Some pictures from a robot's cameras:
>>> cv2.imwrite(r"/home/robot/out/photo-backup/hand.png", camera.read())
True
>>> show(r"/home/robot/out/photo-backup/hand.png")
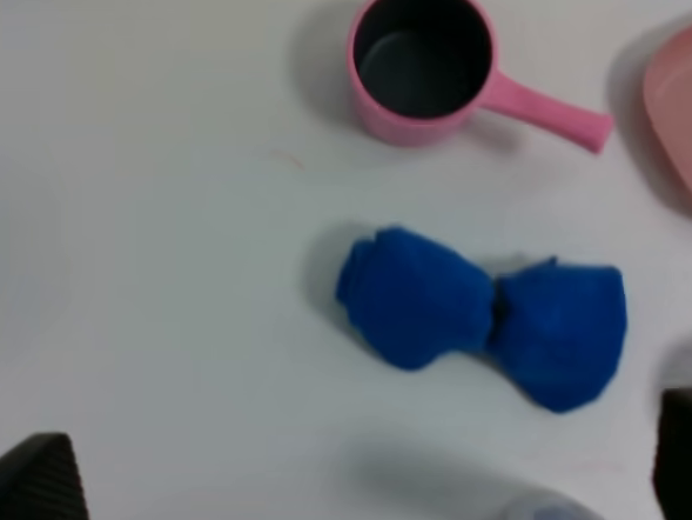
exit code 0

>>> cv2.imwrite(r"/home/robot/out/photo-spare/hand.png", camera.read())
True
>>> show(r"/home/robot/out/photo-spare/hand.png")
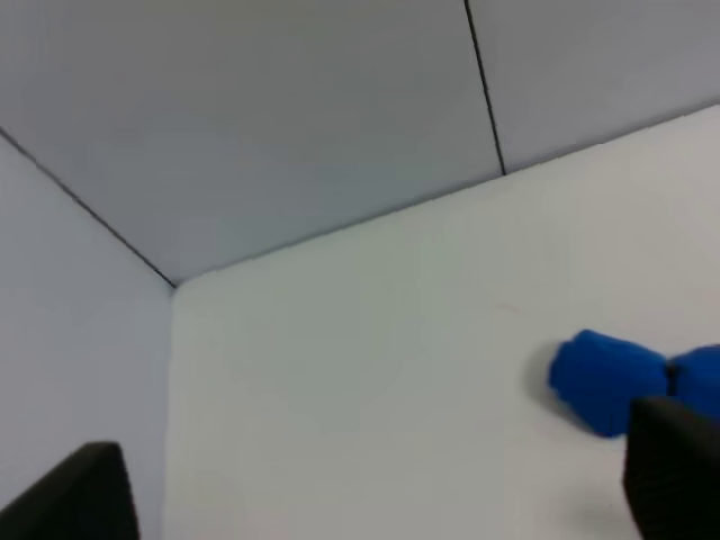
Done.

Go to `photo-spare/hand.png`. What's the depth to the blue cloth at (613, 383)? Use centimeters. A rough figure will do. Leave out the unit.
55
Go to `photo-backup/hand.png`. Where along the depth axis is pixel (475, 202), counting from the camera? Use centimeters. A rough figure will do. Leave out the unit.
47
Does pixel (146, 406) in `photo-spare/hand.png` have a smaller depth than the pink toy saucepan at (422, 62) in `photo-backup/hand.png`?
no
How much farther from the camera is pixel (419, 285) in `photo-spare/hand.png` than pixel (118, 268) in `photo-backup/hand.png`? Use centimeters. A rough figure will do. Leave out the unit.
26
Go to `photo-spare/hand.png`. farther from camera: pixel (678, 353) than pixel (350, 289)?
no
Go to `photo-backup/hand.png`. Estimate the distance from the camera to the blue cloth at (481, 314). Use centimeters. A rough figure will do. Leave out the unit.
40
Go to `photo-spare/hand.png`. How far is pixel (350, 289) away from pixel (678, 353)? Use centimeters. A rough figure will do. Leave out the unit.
33
